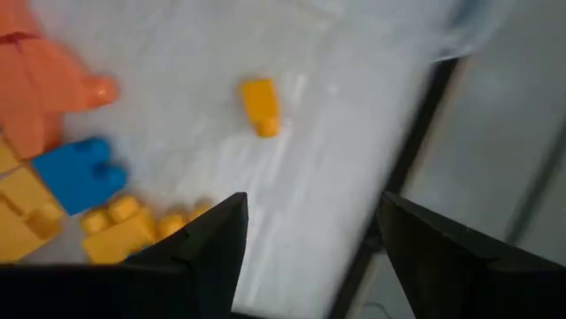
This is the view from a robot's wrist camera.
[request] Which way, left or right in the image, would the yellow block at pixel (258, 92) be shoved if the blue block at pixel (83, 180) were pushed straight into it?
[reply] right
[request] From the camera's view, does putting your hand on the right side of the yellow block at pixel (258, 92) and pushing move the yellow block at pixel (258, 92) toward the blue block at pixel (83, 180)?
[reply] yes
